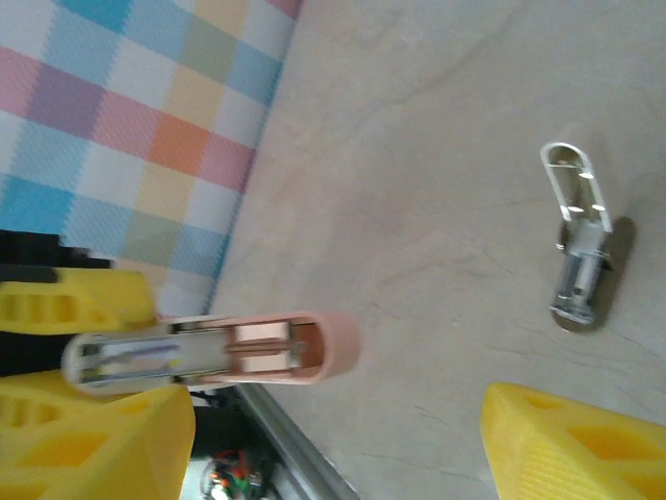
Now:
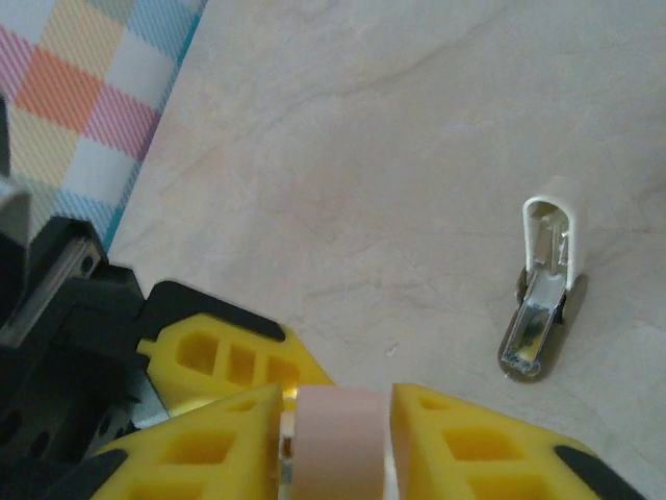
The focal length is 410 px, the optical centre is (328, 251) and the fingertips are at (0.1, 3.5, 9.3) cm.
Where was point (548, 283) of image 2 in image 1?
[590, 231]
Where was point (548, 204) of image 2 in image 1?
[564, 148]
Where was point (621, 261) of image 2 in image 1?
out of view
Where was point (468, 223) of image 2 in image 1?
[518, 192]
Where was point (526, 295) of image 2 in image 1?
[569, 245]
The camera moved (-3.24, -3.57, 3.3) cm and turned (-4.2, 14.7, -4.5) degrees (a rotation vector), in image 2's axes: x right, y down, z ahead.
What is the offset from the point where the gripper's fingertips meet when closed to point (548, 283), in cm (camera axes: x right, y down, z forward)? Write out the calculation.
In image 1: (590, 231)
Lens distortion: small
Without the rotation = (590, 231) rotated by (4.2, -14.7, 4.5) degrees = (463, 219)
Shift in x = 463 − 548 = -85 px
Pixels from centre = 463 − 328 = 135 px
Depth = (focal length × move right − pixels from centre × move ahead) / shift = (410 × (-3.24) − 135 × 3.3) / (-85) = (-1328.4 − 445.5) / (-85) = -1773.9 / (-85) = 20.9 cm
Right of the camera = (x − centre x) × depth / focal length = (548 − 328) × 20.9 / 410 = 11.2 cm
Down from the camera = (y − centre y) × depth / focal length = (283 − 251) × 20.9 / 410 = 1.6 cm
Offset = (right, down, depth) − fingertips = (11.2, 1.6, 20.9) − (0.1, 3.5, 9.3) = (11.1, -1.9, 11.6) cm
Between the fingers? no
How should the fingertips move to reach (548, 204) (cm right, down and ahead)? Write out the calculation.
In image 1: (564, 148)
Lens distortion: small
Without the rotation = (564, 148) rotated by (4.2, -14.7, 4.5) degrees = (450, 141)
Shift in x = 450 − 548 = -98 px
Pixels from centre = 450 − 328 = 122 px
Depth = (focal length × move right − pixels from centre × move ahead) / shift = (410 × (-3.24) − 122 × 3.3) / (-98) = (-1328.4 − 402.6) / (-98) = -1731 / (-98) = 17.7 cm
Right of the camera = (x − centre x) × depth / focal length = (548 − 328) × 17.7 / 410 = 9.5 cm
Down from the camera = (y − centre y) × depth / focal length = (204 − 251) × 17.7 / 410 = -2.0 cm
Offset = (right, down, depth) − fingertips = (9.5, -2.0, 17.7) − (0.1, 3.5, 9.3) = (9.4, -5.5, 8.4) cm
Between the fingers? no
